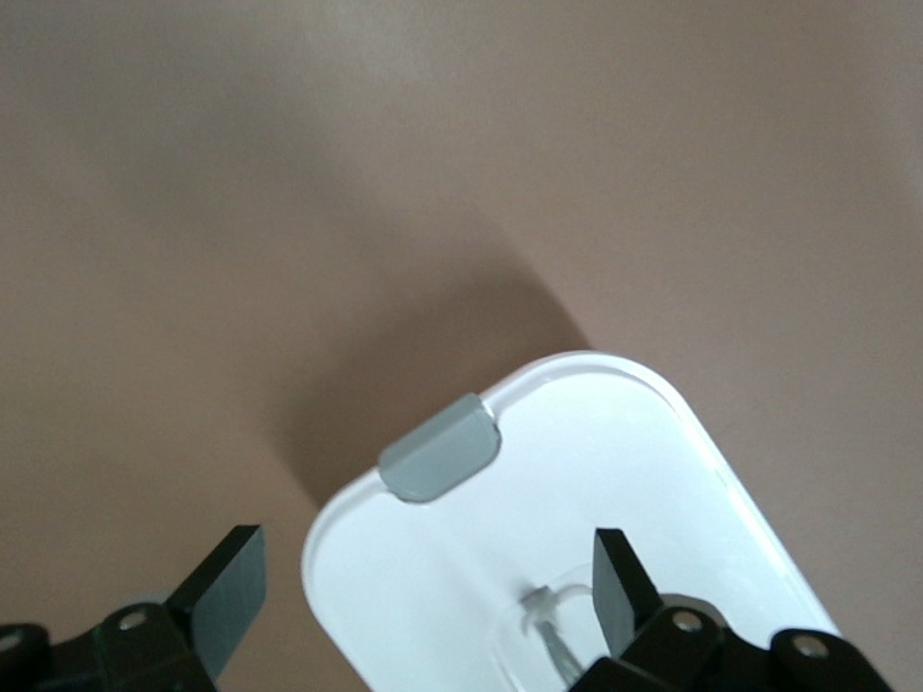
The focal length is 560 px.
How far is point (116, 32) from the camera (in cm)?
39.0
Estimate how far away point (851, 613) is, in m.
0.438
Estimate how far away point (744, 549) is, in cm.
31.0
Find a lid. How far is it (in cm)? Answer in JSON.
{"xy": [424, 590], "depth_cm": 32.4}
